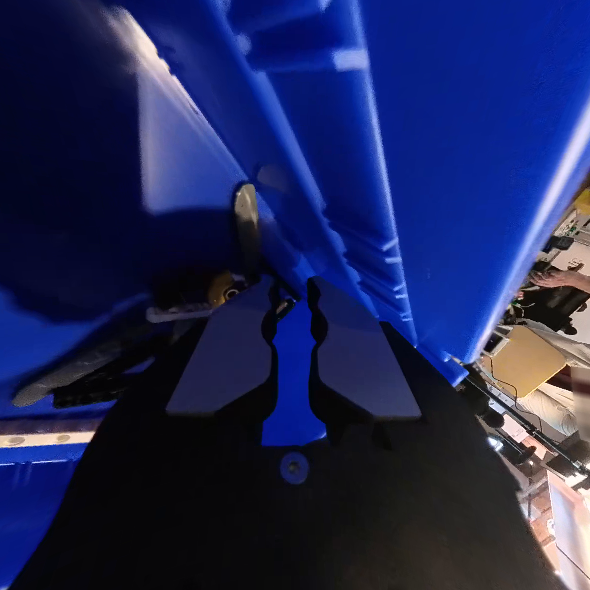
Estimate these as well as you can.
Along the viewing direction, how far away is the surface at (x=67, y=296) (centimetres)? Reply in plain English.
The surface at (x=67, y=296) has a depth from the camera of 9.7 cm.
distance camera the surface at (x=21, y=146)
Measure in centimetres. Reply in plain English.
The surface at (x=21, y=146) has a depth from the camera of 7.0 cm.
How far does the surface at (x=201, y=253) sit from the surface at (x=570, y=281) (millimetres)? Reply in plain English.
The surface at (x=201, y=253) lies at a distance from the surface at (x=570, y=281) of about 1580 mm.
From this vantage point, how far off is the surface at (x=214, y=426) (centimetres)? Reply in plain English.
The surface at (x=214, y=426) appears at a camera distance of 6.2 cm.
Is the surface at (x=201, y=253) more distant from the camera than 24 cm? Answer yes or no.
No
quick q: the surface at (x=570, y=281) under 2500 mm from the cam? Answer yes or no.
Yes
